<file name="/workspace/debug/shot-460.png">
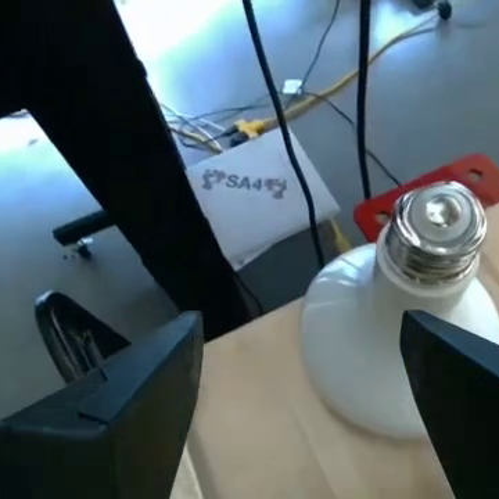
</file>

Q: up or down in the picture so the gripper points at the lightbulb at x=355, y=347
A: down
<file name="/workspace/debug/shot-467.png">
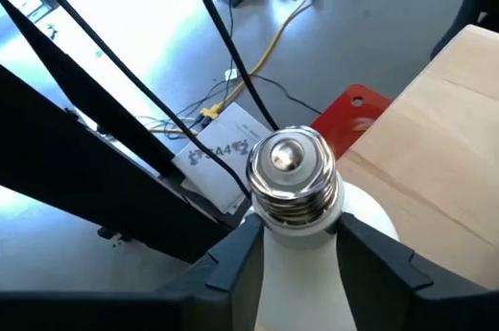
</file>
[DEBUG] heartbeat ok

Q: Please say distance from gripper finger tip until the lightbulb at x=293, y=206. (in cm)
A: 2.0
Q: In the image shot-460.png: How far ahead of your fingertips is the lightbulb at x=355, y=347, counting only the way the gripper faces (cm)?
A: 6.9
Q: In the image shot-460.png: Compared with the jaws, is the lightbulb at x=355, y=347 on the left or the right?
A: right
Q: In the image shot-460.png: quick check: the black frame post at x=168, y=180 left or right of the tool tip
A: left
